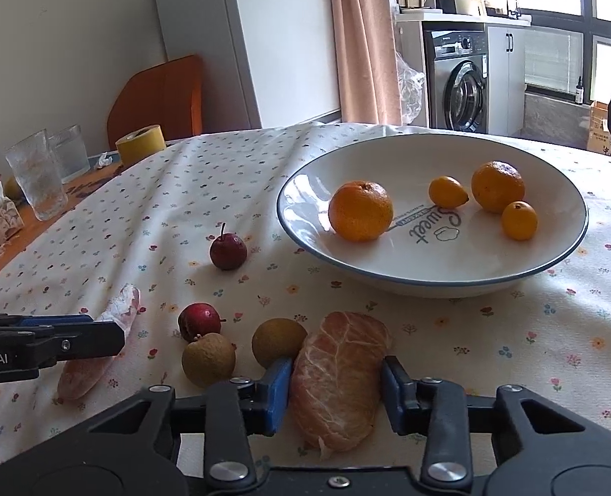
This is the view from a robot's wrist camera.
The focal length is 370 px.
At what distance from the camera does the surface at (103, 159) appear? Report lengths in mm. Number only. 630
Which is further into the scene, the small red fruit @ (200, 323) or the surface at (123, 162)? surface at (123, 162)
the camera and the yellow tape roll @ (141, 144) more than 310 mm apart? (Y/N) Y.
